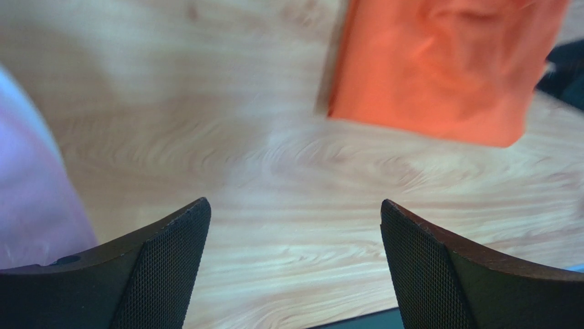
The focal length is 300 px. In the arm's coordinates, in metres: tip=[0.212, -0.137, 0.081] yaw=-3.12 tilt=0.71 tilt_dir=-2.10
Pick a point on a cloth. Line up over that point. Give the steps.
Cloth: at (45, 226)
Where the gripper would land: (251, 165)
Error right in the picture ~ -0.090 m
Error up in the picture ~ 0.019 m (measured parallel to the ground, though from here the point appears below the landing spot)
Picture right, in the arm's axes = (cos(yaw), sin(yaw)) = (cos(-3.12), sin(-3.12)) = (-1.000, -0.022)
Picture up, in the arm's axes = (-sin(yaw), cos(yaw)) = (0.022, -1.000)
Move = error right * picture right + error up * picture up = -0.090 * (-1.000, -0.022) + 0.019 * (0.022, -1.000) = (0.090, -0.017) m
Target = tip + move = (0.212, -0.137) + (0.090, -0.017) = (0.302, -0.154) m
Length of the move = sqrt(0.090**2 + (-0.017)**2) = 0.092 m
Lined up to begin with (within 0.02 m)? 0.092 >= 0.02, so no
